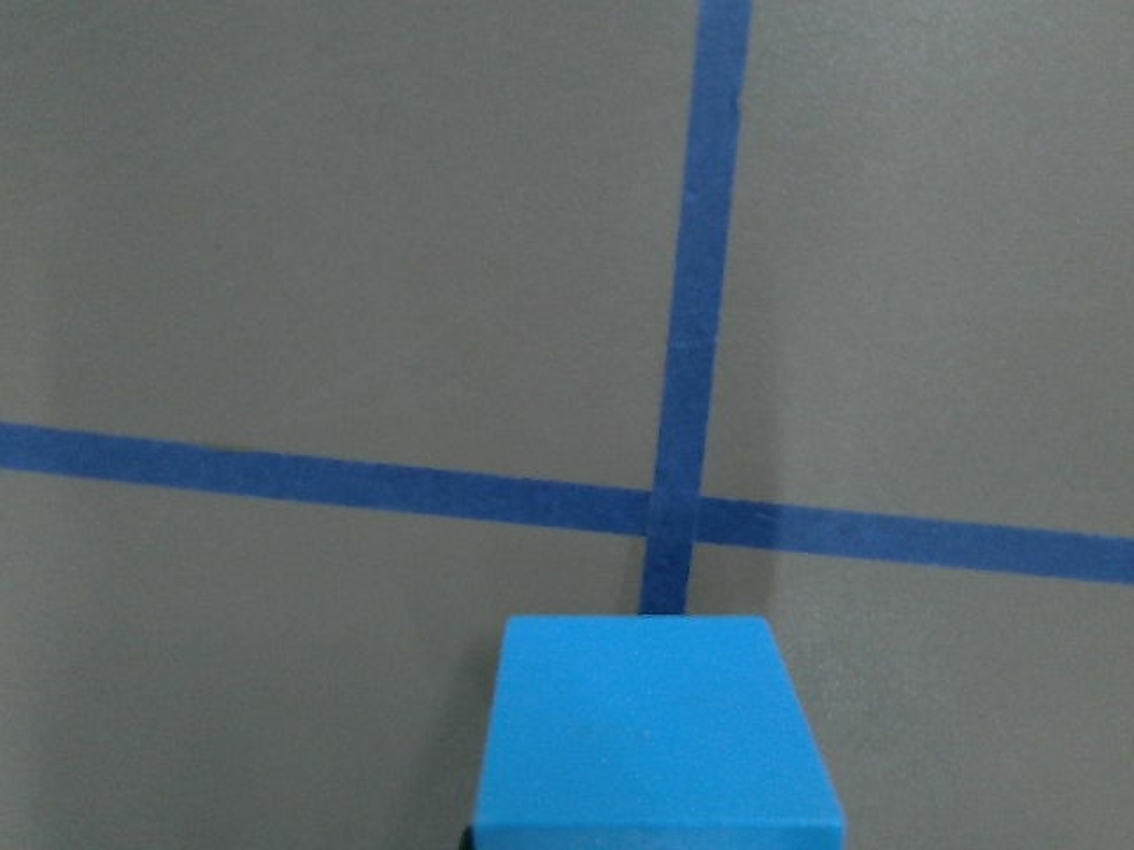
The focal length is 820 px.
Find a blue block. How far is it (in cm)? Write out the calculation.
Pixel: (647, 734)
Opposite edges: (489, 733), (810, 733)
Size in pixels = 810 − 489 = 321 px
Actual size ≈ 4.6 cm
Depth = focal length × actual size / size in pixels = 820 × 4.6 / 321 = 11.8 cm
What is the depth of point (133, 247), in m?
0.17
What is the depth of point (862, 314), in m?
0.17
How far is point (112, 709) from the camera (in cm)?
17.9
